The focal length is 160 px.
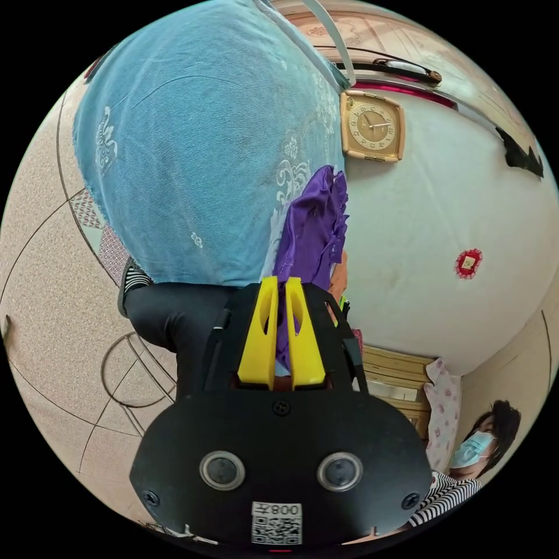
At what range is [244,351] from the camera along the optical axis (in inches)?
2.83

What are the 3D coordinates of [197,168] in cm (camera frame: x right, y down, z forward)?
(-8.9, -12.2, 13.1)

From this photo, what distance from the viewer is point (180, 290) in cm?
28.1

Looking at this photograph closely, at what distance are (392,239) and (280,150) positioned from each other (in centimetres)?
123.9

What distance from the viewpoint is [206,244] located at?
20.0 centimetres

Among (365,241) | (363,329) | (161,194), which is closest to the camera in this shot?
(161,194)

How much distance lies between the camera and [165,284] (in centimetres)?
30.2

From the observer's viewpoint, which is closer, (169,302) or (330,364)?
(330,364)

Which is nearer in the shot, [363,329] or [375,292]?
[375,292]

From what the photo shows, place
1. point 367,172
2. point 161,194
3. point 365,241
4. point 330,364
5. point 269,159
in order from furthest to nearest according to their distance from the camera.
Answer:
point 365,241 > point 367,172 > point 269,159 > point 161,194 > point 330,364

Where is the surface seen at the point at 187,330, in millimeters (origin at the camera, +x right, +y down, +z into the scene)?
(-148, 70, 226)

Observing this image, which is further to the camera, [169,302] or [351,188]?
[351,188]

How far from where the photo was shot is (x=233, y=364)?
0.217 feet

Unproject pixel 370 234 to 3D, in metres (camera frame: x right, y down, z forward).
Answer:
(0.700, -0.399, 1.146)

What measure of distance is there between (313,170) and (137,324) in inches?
23.07

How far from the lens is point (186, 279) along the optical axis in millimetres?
293

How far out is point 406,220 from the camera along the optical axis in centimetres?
93.7

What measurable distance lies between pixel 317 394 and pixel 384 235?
1374 mm

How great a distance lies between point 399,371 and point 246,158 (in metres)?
2.611

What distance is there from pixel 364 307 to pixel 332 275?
0.859 metres

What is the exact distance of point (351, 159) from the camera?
0.836 metres

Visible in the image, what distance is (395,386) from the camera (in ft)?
5.266

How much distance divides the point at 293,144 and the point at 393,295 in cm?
163.5
